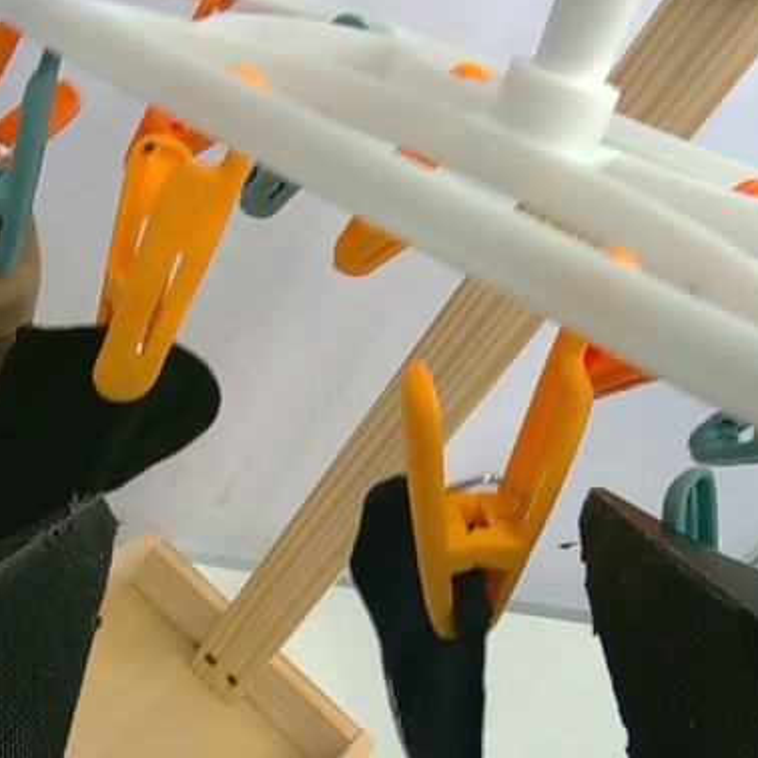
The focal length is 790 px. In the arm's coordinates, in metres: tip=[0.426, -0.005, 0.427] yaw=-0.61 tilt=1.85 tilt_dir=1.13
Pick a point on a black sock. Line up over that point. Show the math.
Black sock: pixel (446, 706)
Spot straight below the gripper: (339, 508)
Error right in the image ≈ 0.036 m
Error up in the image ≈ -0.018 m
Image right, in the arm's axes = (cos(yaw), sin(yaw)) = (cos(-0.61), sin(-0.61)) = (0.820, -0.573)
Image up, in the arm's axes = (-sin(yaw), cos(yaw)) = (0.573, 0.820)
Move = error right × image right + error up × image up = 0.036 × (0.820, -0.573) + (-0.018) × (0.573, 0.820) = (0.019, -0.035) m
Goal = tip + move = (0.426, -0.005) + (0.019, -0.035) = (0.445, -0.040) m
Distance to move = √(0.019² + (-0.035)²) = 0.040 m
Lined up already (within 0.02 m)? 0.040 ≥ 0.02, so no
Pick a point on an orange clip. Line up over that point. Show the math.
Orange clip: pixel (464, 548)
Spot straight below the gripper: (339, 508)
Error right in the image ≈ 0.020 m
Error up in the image ≈ -0.011 m
Image right, in the arm's axes = (cos(yaw), sin(yaw)) = (cos(-0.61), sin(-0.61)) = (0.820, -0.573)
Image up, in the arm's axes = (-sin(yaw), cos(yaw)) = (0.573, 0.820)
Move = error right × image right + error up × image up = 0.020 × (0.820, -0.573) + (-0.011) × (0.573, 0.820) = (0.010, -0.020) m
Goal = tip + move = (0.426, -0.005) + (0.010, -0.020) = (0.436, -0.025) m
Distance to move = √(0.010² + (-0.020)²) = 0.022 m
Lined up already (within 0.02 m)? 0.022 ≥ 0.02, so no
